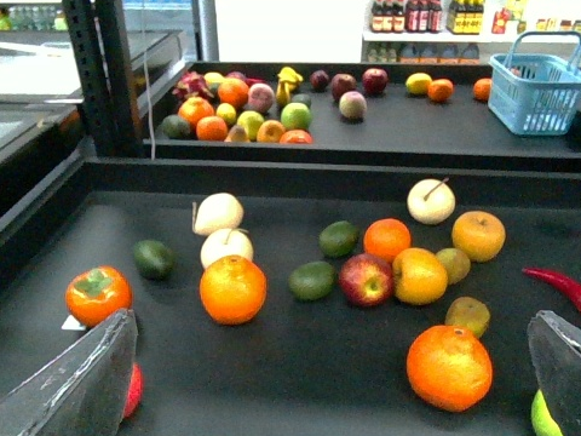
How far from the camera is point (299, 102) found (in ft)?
4.96

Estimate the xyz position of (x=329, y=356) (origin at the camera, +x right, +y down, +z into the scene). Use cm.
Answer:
(5.3, 18.8, 65.4)

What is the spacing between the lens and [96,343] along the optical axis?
0.286 ft

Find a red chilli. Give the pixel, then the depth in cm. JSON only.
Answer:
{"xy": [573, 296], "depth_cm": 73.3}

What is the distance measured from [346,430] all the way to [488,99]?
1.28m

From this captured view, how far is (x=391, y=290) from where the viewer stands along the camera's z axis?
72.7cm

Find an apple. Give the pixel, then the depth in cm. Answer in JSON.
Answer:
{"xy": [366, 279], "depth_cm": 71.1}

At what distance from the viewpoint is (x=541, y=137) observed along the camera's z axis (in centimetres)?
131.5

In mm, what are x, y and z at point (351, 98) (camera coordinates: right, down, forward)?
(179, -348, 1410)

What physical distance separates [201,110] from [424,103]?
2.314ft

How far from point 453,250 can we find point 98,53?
757 mm

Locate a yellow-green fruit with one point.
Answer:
(551, 424)

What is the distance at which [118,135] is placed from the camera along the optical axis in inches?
41.41

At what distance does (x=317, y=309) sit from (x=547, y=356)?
0.65 metres

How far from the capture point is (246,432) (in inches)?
22.05

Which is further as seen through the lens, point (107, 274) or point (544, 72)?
point (544, 72)

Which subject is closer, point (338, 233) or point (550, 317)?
point (550, 317)

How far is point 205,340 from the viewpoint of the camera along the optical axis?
680 millimetres

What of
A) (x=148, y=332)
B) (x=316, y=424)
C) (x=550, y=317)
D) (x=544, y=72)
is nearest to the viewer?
(x=550, y=317)

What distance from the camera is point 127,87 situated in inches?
39.51

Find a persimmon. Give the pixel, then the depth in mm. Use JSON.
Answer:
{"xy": [97, 293], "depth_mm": 677}
